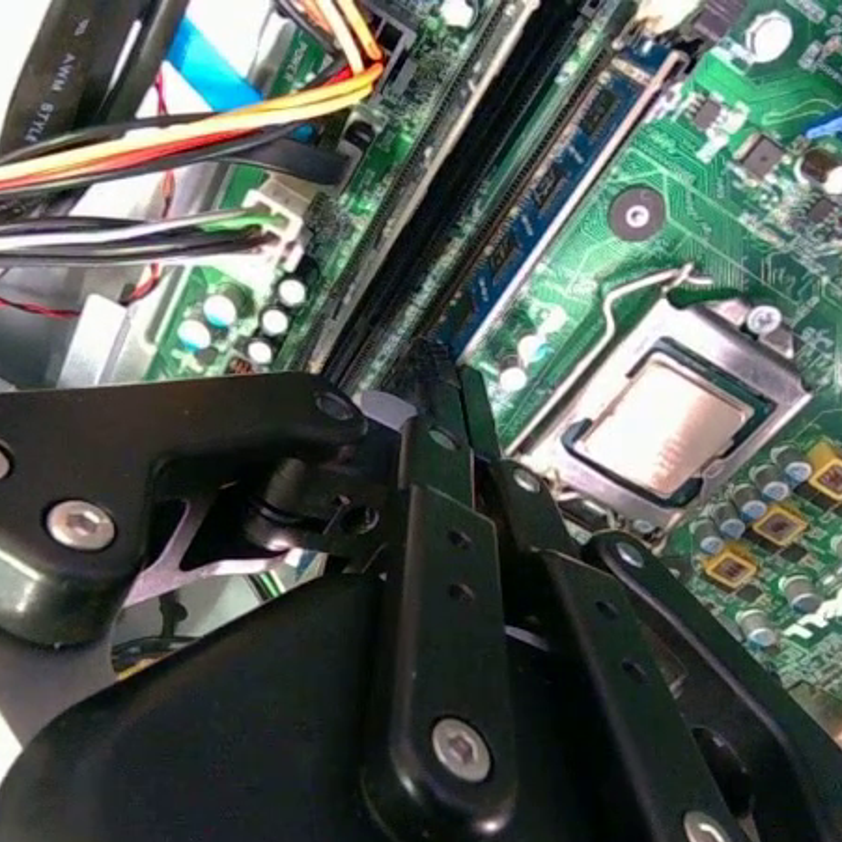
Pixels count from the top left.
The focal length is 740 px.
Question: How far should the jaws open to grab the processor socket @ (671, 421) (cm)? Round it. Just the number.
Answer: 3

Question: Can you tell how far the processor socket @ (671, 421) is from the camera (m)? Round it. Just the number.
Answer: 0.18

